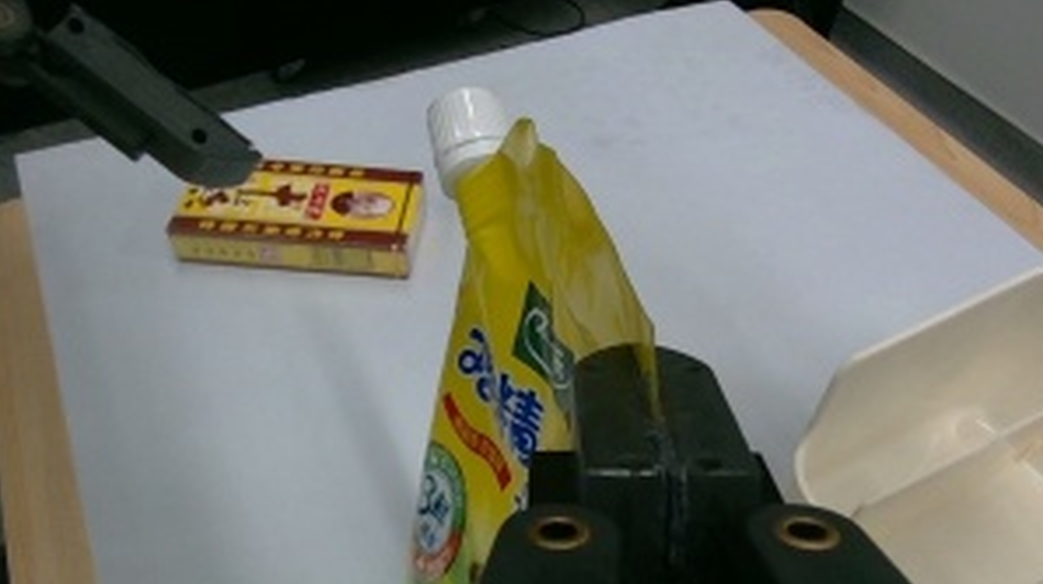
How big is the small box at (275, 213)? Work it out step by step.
Real size ≈ 12.5 cm
Edges: (178, 206), (418, 225)
Apparent size = √((418 - 178)² + (225 - 206)²) = 241 px
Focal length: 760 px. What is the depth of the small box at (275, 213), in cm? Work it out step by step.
Depth = focal length · real size / apparent size = 760 · 12.5 / 241 = 39.4 cm
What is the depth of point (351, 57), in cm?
150.7
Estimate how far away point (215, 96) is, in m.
1.451
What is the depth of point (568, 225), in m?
0.147
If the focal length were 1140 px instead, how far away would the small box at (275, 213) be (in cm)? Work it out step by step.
Depth = focal length · real size / apparent size = 1140 · 12.5 / 241 = 59.1 cm
